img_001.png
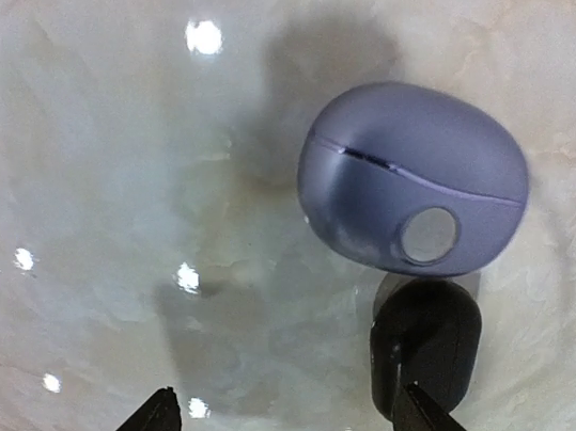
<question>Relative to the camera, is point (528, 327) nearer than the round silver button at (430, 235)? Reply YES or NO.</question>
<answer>NO.</answer>
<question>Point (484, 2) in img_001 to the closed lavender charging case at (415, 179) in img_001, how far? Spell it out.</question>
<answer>Six centimetres.</answer>
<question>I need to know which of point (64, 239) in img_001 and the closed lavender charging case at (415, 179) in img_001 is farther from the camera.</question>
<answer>Point (64, 239) in img_001.</answer>
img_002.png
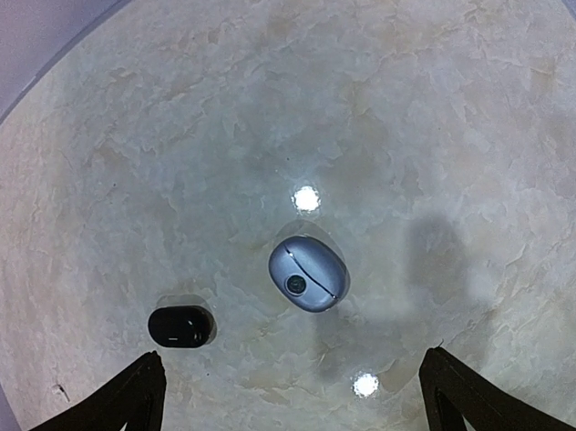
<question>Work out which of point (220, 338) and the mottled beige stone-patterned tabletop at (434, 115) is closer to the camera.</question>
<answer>The mottled beige stone-patterned tabletop at (434, 115).</answer>
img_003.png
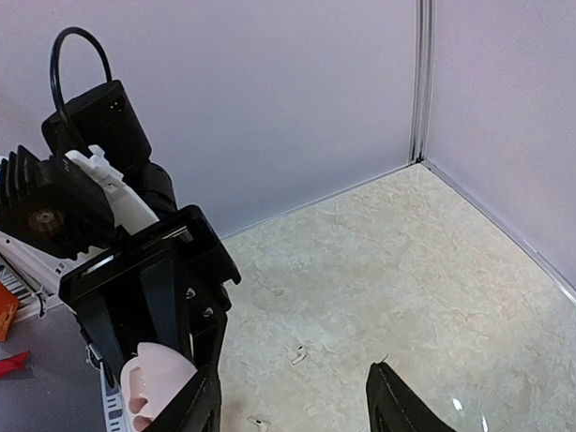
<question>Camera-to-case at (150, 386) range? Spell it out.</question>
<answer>Eleven centimetres.</answer>
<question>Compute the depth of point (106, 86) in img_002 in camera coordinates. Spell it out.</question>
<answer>Thirty-one centimetres.</answer>
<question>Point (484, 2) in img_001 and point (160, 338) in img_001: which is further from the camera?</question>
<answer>Point (160, 338) in img_001.</answer>
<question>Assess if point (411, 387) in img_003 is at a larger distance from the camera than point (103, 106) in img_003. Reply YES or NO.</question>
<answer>YES.</answer>
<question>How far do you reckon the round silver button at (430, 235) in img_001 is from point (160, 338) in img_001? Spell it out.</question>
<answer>Ten centimetres.</answer>
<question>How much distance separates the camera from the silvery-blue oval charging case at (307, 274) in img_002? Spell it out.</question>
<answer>Twenty-three centimetres.</answer>
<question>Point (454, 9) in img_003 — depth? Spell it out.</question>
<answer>Forty-nine centimetres.</answer>
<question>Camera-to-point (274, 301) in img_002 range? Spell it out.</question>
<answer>Twenty-six centimetres.</answer>
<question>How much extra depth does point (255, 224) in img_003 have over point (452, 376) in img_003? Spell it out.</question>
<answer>Thirty-one centimetres.</answer>
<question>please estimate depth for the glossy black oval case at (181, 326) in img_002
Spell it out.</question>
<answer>Twenty-six centimetres.</answer>
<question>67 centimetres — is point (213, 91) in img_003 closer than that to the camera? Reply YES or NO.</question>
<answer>YES.</answer>
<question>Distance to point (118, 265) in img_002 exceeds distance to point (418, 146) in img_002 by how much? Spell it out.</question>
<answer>Seven centimetres.</answer>
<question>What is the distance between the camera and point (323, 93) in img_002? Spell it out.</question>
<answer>Twenty-five centimetres.</answer>
